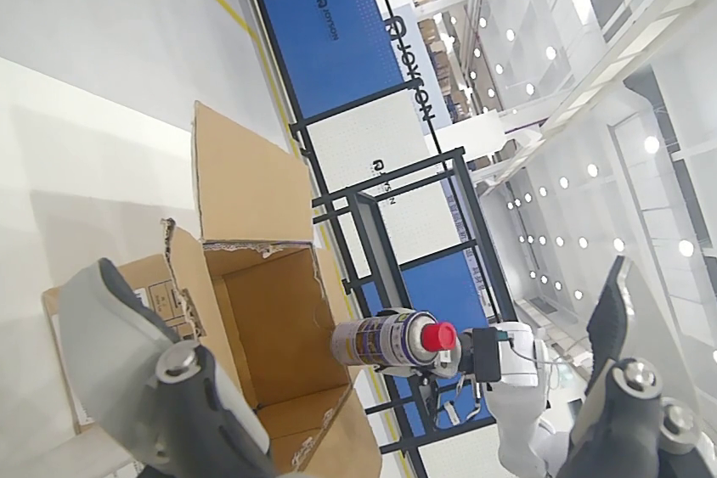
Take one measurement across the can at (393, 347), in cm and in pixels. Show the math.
True size ≈ 6.7 cm
Edges: (393, 313), (393, 367)
Size in the image = 367 − 313 = 54 px
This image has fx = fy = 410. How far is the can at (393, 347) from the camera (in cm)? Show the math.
Distance = focal length × true size / size in the image = 410 × 6.7 / 54 = 50.9 cm
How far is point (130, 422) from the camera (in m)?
0.080
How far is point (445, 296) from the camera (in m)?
3.399
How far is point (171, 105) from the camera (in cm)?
183.4
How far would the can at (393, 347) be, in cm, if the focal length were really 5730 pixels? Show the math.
Distance = focal length × true size / size in the image = 5730 × 6.7 / 54 = 710.9 cm
